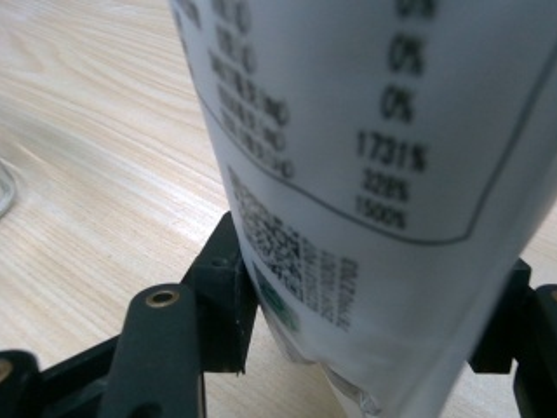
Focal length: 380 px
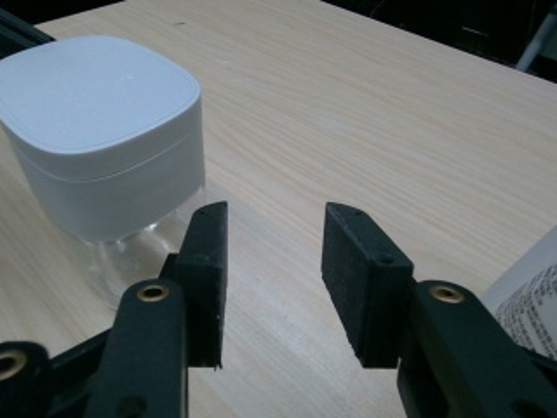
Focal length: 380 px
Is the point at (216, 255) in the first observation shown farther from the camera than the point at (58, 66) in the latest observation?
no
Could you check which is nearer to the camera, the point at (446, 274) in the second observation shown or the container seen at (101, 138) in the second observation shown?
the container seen at (101, 138) in the second observation shown
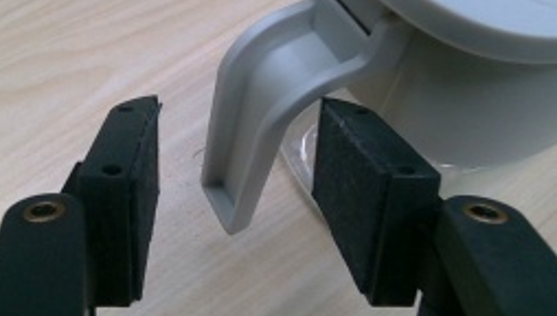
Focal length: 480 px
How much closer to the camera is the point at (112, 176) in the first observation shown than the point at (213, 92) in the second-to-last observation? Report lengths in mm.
162 mm
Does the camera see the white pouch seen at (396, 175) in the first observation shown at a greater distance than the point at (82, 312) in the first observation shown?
no
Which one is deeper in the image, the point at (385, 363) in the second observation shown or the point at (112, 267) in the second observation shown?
the point at (112, 267) in the second observation shown
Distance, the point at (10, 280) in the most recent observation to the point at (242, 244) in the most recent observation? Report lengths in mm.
122 mm
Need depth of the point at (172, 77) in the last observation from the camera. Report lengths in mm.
209 mm
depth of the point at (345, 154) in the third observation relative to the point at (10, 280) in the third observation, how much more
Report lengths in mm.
41 mm
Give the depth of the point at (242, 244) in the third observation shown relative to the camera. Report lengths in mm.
176 mm
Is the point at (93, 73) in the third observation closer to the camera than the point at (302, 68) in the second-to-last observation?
yes
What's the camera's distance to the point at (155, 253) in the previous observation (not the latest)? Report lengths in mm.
231 mm
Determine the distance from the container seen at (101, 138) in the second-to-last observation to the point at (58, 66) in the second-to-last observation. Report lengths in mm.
57 mm
